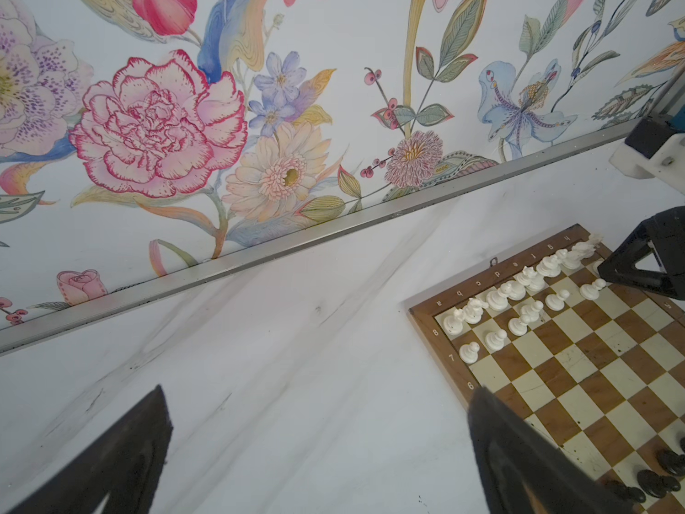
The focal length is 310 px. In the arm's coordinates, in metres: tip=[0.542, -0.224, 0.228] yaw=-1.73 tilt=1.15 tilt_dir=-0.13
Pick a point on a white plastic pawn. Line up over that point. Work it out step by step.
White plastic pawn: pixel (590, 290)
Spot straight below the gripper: (332, 469)
Offset right in the image: about 0.271 m
Offset up in the image: about 0.135 m
Image right, in the arm's axes = (cos(yaw), sin(yaw)) = (cos(-1.73), sin(-1.73)) = (-0.159, -0.987)
Image up, in the arm's axes = (-sin(yaw), cos(yaw)) = (0.987, -0.159)
Move = offset right * image right + offset up * image up = 0.271 * (-0.159, -0.987) + 0.135 * (0.987, -0.159) = (0.090, -0.289) m
Target = tip + move = (0.542, -0.224) + (0.090, -0.289) = (0.632, -0.513) m
Length of the move = sqrt(0.090^2 + (-0.289)^2) = 0.303 m
Lined up to begin with (within 0.02 m)? 0.303 >= 0.02, so no
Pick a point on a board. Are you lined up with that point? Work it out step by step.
Board: pixel (614, 372)
Spot straight below the gripper: (332, 469)
Offset right in the image: about 0.256 m
Offset up in the image: about 0.061 m
Image right, in the arm's axes = (cos(yaw), sin(yaw)) = (cos(-1.73), sin(-1.73)) = (-0.159, -0.987)
Image up, in the arm's axes = (-sin(yaw), cos(yaw)) = (0.987, -0.159)
Move = offset right * image right + offset up * image up = 0.256 * (-0.159, -0.987) + 0.061 * (0.987, -0.159) = (0.020, -0.262) m
Target = tip + move = (0.542, -0.224) + (0.020, -0.262) = (0.562, -0.486) m
Length of the move = sqrt(0.020^2 + (-0.262)^2) = 0.263 m
Lined up (within 0.02 m)? 0.263 >= 0.02, so no
